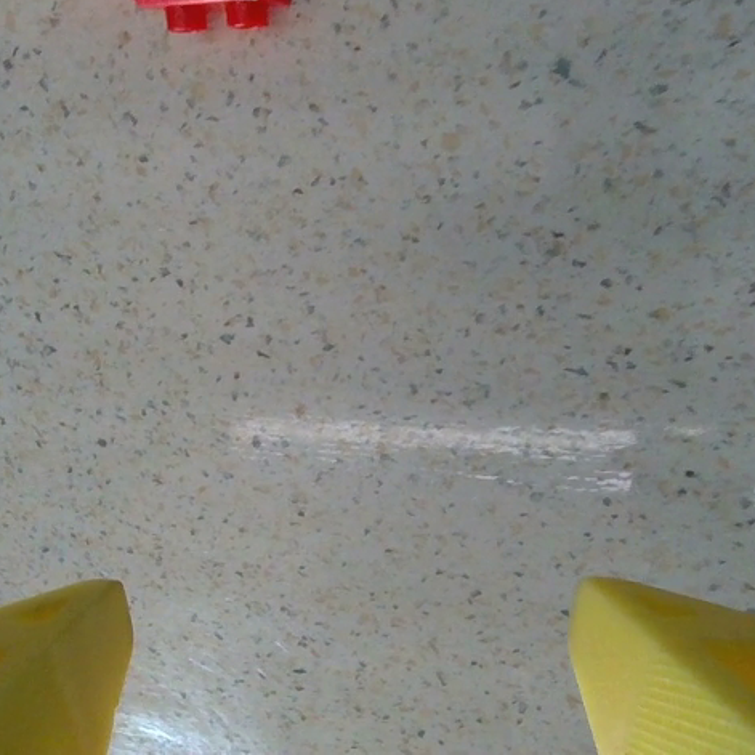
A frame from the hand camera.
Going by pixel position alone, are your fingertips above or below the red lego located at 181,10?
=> below
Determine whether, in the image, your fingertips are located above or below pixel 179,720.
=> above
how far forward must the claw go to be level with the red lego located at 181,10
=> roughly 9.6 cm
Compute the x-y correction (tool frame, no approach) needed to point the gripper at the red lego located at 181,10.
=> left by 3.8 cm, up by 8.4 cm
